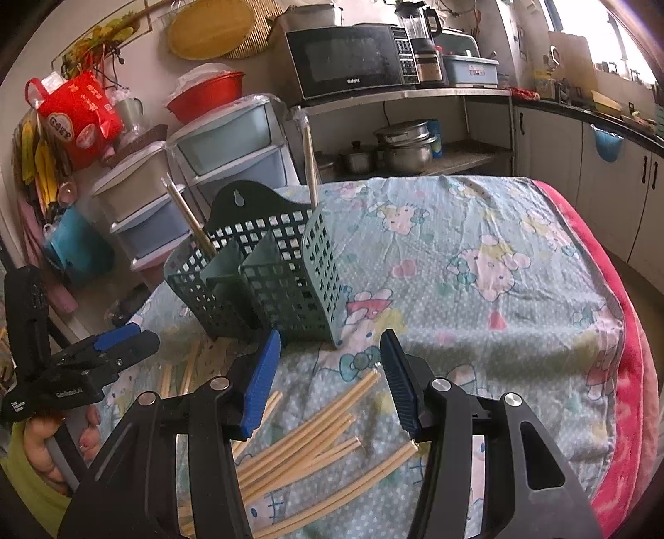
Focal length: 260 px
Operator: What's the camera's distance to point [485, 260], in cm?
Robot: It's about 27.5 centimetres away.
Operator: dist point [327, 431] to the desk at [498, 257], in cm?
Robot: Roughly 27.8 centimetres.
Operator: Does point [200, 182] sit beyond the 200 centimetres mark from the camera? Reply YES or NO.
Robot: NO
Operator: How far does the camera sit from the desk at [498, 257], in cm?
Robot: That's 27.2 centimetres.
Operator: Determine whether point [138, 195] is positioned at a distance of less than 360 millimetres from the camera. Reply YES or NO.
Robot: NO
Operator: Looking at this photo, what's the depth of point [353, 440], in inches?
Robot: I'd estimate 6.5 inches.
